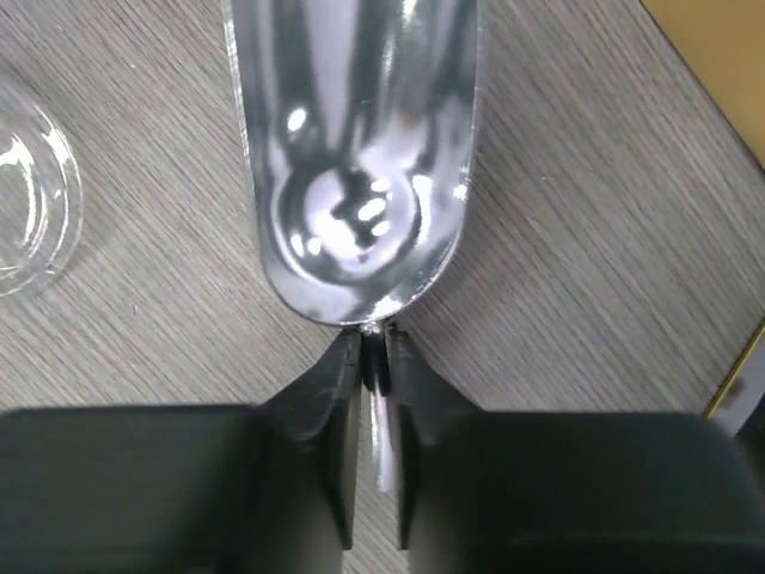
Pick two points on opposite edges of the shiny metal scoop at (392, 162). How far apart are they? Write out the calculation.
Actual span ≈ 6.2 cm
Edge pixels: (248, 162), (470, 162)
Apparent span = 470 - 248 = 222 px
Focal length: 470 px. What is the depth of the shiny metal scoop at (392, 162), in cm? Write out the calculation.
Distance = focal length × actual span / apparent span = 470 × 6.2 / 222 = 13.1 cm
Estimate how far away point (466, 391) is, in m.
0.17
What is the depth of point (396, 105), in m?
0.12
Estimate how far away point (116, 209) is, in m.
0.15
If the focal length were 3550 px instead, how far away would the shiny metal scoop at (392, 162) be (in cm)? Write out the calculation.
Distance = focal length × actual span / apparent span = 3550 × 6.2 / 222 = 99.1 cm
